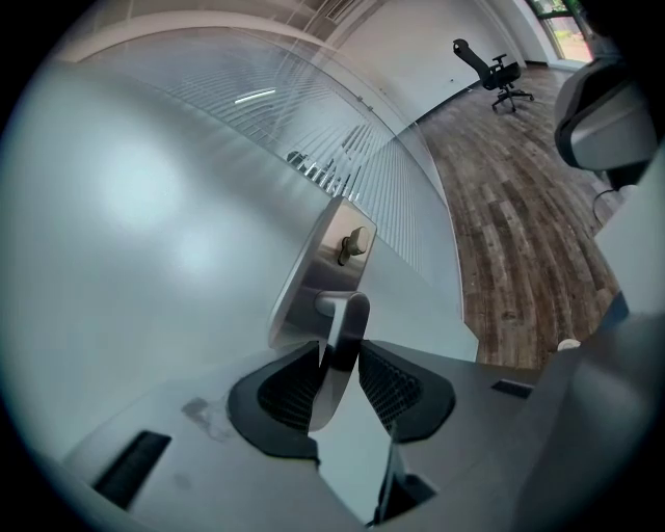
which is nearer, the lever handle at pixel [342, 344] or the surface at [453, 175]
lever handle at pixel [342, 344]
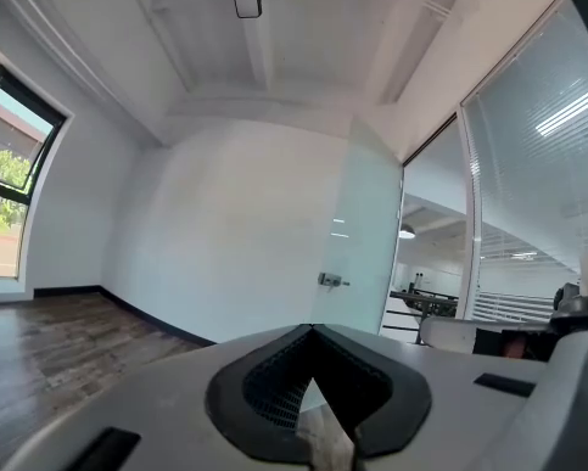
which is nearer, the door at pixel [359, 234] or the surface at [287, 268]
door at pixel [359, 234]
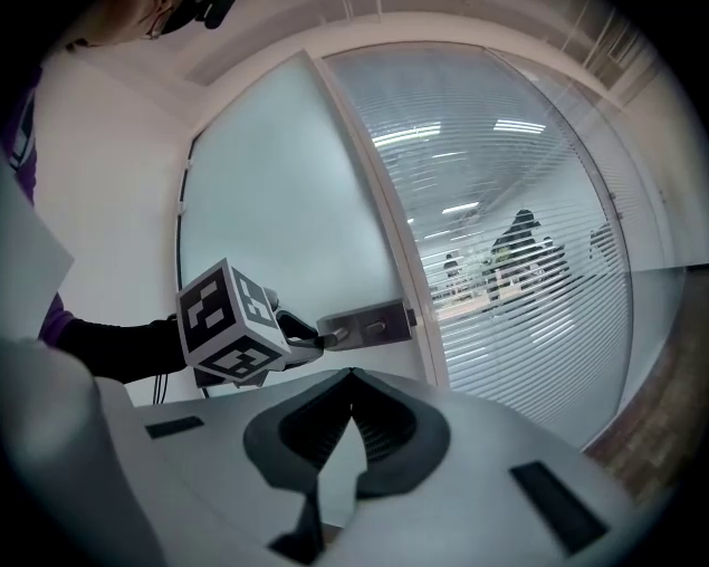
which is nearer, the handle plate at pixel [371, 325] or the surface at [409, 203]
handle plate at pixel [371, 325]
